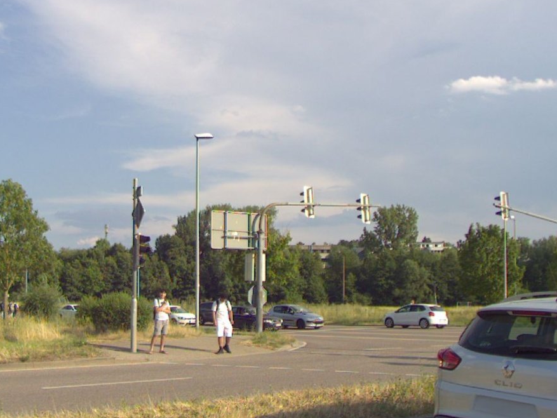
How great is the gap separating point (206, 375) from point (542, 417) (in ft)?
24.3

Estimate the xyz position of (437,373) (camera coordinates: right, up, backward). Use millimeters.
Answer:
(1161, -1190, -4894)

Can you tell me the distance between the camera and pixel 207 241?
25.7 metres

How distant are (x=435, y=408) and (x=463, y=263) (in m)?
64.2

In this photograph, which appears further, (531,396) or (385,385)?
(385,385)

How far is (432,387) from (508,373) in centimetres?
58

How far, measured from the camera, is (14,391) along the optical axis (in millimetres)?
8650

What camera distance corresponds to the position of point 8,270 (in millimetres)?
34997

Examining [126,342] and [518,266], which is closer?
[126,342]

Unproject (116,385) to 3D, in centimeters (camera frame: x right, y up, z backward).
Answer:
(-252, -265, -938)

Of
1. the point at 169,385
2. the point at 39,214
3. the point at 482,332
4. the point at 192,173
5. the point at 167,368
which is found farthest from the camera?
the point at 39,214

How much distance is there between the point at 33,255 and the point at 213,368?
26.3 meters

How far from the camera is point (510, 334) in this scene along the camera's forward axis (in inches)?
186

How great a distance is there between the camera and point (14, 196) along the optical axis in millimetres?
35678

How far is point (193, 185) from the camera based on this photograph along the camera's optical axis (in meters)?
24.8

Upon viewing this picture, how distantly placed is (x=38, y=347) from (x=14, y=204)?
1068 inches

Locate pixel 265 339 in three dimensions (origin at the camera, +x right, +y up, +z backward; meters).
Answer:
(-0.40, -3.85, -19.31)

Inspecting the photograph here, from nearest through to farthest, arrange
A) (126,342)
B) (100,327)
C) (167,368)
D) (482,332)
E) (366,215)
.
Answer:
(482,332) < (167,368) < (126,342) < (100,327) < (366,215)

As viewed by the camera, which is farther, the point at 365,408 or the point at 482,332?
the point at 365,408

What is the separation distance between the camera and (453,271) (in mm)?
64341

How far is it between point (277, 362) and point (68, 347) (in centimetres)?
514

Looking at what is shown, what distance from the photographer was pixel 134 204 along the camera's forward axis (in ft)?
54.2

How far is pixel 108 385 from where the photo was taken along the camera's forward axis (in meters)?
9.36
